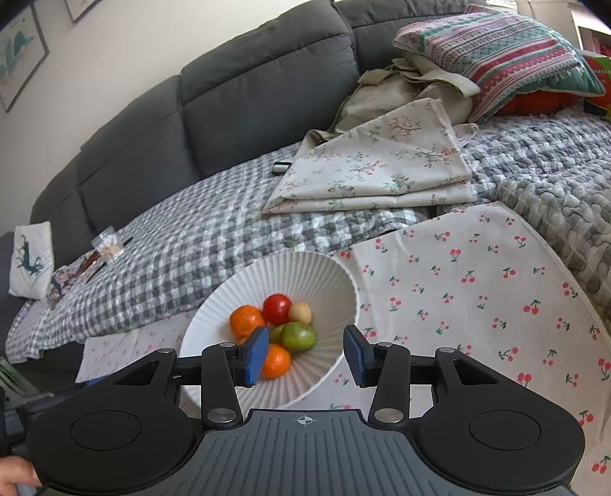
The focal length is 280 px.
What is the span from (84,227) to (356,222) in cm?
119.1

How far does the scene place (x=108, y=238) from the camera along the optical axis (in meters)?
0.60

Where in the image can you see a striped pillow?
(503, 50)

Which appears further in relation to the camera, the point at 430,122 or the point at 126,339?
the point at 126,339

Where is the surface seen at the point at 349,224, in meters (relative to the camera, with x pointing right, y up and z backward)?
(0.056, 0.052, -0.371)

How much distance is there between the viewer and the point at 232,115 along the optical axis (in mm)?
746

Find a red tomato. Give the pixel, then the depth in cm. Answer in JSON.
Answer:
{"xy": [276, 308], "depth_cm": 30.6}

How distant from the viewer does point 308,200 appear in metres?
0.40

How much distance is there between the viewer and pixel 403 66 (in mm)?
509

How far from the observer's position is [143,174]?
2.784 feet

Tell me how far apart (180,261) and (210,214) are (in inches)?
5.00

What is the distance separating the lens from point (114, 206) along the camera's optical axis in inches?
35.49

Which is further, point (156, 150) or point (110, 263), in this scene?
point (156, 150)

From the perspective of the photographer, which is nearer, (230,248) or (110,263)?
(230,248)

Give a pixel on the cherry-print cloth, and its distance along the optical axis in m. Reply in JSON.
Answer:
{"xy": [477, 290], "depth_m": 0.242}

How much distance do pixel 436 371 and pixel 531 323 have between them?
18.6 cm

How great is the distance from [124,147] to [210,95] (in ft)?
1.29

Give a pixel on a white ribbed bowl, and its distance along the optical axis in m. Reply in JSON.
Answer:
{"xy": [236, 290], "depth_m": 0.369}

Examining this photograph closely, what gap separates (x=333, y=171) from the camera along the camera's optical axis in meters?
0.44

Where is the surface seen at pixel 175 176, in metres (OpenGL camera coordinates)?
(-0.438, 0.292, -0.849)

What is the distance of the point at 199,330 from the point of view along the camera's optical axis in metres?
0.33
